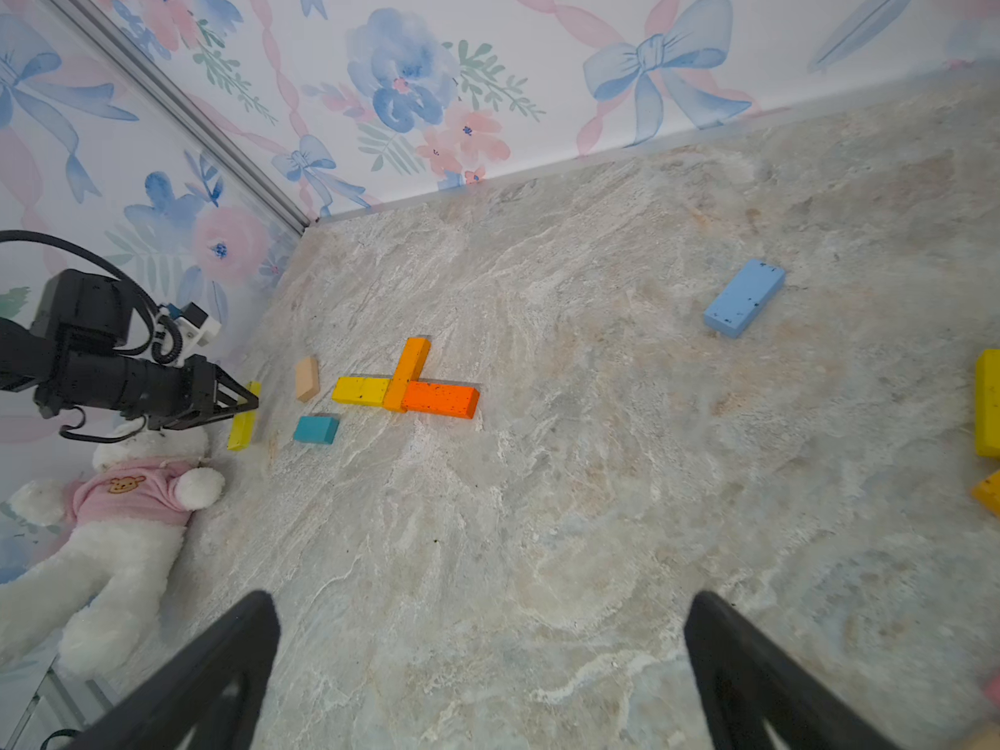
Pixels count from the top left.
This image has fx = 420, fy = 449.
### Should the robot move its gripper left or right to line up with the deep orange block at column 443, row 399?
Left.

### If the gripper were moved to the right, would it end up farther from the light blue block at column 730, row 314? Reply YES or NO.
NO.

